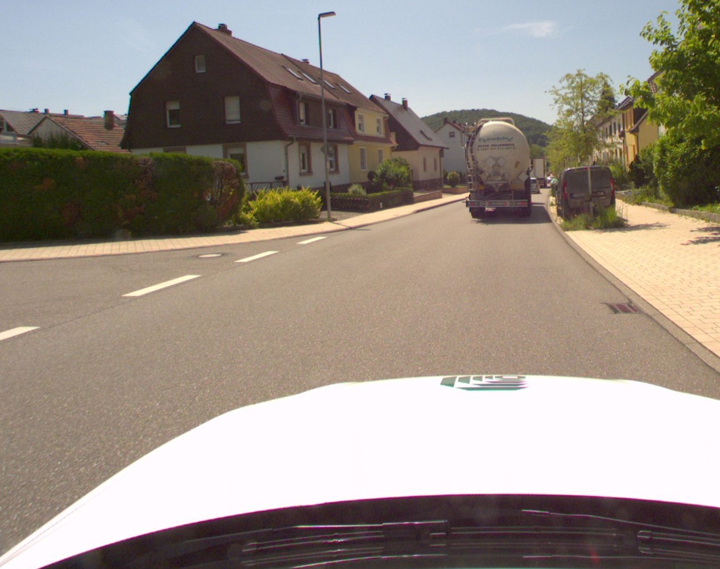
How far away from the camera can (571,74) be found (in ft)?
48.5

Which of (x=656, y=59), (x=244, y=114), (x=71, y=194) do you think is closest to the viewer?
(x=656, y=59)

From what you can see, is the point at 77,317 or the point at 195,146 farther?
the point at 195,146

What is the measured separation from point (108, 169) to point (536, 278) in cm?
1265

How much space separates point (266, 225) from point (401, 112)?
39290 millimetres

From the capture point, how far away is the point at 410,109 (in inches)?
2377

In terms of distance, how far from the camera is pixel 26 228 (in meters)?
15.4

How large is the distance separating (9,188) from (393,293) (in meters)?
12.0

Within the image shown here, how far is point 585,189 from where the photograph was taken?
51.8ft

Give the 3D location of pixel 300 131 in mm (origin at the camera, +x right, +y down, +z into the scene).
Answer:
(-3071, -8049, 28228)

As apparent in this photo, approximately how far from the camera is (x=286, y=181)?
91.5 feet

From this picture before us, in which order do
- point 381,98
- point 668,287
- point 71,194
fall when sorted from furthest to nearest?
1. point 381,98
2. point 71,194
3. point 668,287

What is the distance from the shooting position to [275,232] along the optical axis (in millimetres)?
17349

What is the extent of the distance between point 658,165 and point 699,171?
1.96 meters

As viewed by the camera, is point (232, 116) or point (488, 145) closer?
point (488, 145)

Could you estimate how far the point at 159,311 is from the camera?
7.35 meters

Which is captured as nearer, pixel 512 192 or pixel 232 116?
pixel 512 192

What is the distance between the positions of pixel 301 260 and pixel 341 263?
1077 mm

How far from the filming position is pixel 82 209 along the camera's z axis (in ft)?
51.5

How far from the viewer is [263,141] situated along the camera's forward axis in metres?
27.5

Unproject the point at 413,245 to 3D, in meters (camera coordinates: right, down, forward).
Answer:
(1.34, -0.92, 12.79)

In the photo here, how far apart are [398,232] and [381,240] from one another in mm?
2130

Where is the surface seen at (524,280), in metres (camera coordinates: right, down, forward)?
(2.52, -0.03, 7.82)
